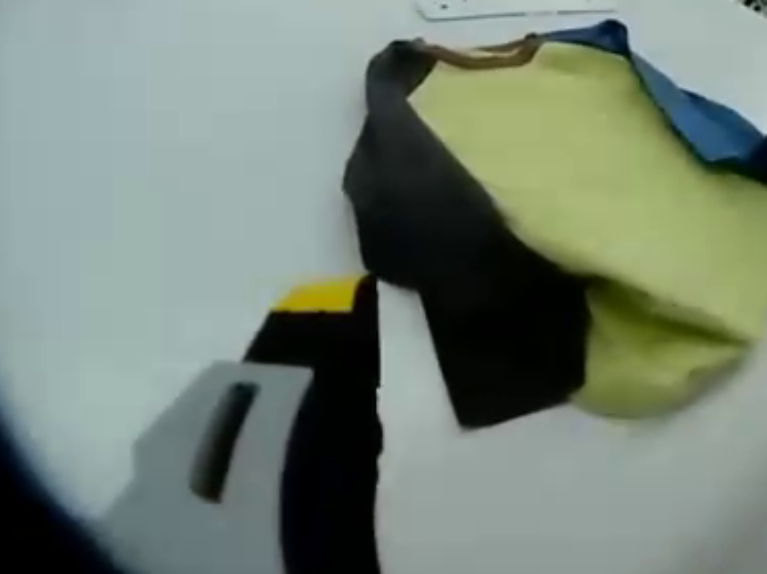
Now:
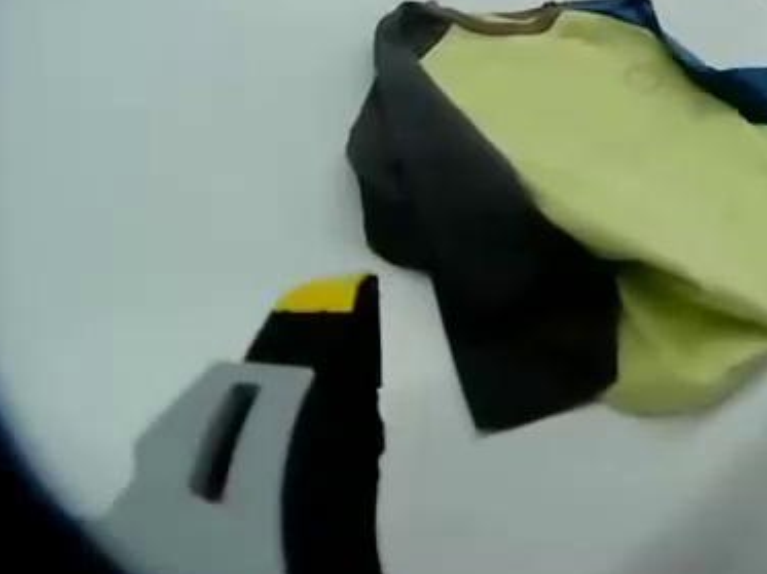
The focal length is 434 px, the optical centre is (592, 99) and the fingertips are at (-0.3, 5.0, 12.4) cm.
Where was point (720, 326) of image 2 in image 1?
[682, 335]
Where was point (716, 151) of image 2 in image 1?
[684, 173]
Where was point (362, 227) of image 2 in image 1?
[358, 250]
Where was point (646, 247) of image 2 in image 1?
[611, 264]
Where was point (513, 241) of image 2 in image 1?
[487, 259]
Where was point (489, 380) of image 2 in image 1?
[473, 383]
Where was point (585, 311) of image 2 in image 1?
[556, 321]
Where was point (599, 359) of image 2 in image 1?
[569, 364]
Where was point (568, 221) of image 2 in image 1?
[537, 241]
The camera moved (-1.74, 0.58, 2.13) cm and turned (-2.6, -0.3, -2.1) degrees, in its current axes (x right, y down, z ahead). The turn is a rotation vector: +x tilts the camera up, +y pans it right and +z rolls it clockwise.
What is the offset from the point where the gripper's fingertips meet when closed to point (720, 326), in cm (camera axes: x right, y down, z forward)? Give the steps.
In image 1: (682, 335)
Lens distortion: too large to triangulate
Depth by eye ≈ 17.0 cm
Right of the camera ≈ 5.8 cm
Down from the camera ≈ 10.2 cm
Offset = (right, down, depth) - fingertips = (5.8, 10.2, 17.0) - (-0.3, 5.0, 12.4) = (6.1, 5.2, 4.6) cm
Between the fingers? no
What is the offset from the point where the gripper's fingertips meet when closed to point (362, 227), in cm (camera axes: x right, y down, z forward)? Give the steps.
In image 1: (358, 250)
Lens distortion: too large to triangulate
Depth by eye ≈ 18.5 cm
Right of the camera ≈ -11.3 cm
Down from the camera ≈ 6.3 cm
Offset = (right, down, depth) - fingertips = (-11.3, 6.3, 18.5) - (-0.3, 5.0, 12.4) = (-11.0, 1.3, 6.1) cm
Between the fingers? no
